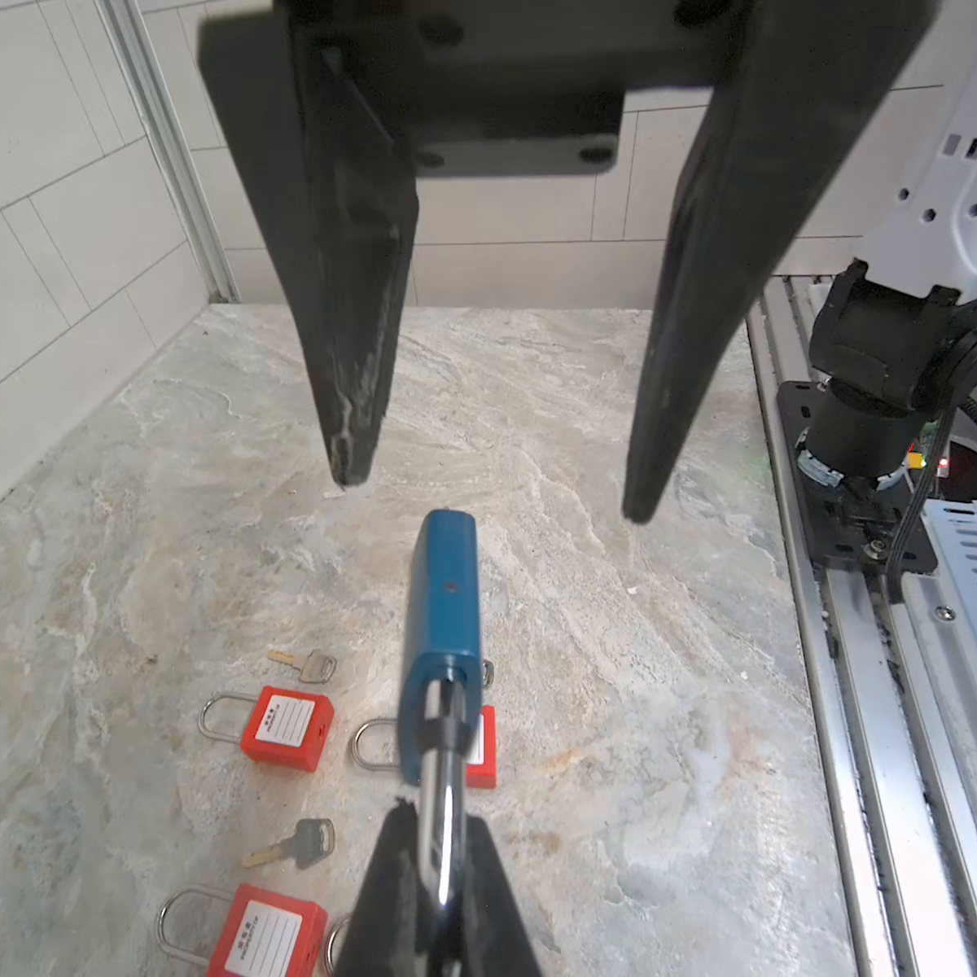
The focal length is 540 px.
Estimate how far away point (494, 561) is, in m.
0.424
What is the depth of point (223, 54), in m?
0.088
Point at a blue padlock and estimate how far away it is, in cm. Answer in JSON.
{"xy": [442, 646], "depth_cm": 9.7}
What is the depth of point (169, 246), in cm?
76.9
